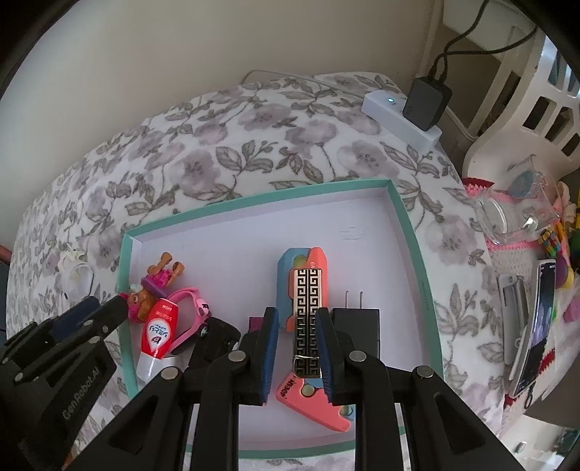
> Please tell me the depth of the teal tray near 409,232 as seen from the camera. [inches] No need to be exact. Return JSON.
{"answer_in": 7}
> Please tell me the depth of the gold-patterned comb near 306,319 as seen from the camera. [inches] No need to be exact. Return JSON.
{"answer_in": 6}
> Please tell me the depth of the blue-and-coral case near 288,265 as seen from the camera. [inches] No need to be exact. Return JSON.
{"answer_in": 7}
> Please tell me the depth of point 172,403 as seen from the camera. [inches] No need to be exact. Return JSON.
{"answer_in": 2}
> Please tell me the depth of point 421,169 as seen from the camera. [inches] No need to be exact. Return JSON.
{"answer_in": 9}
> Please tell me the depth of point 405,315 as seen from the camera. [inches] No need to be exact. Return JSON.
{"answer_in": 7}
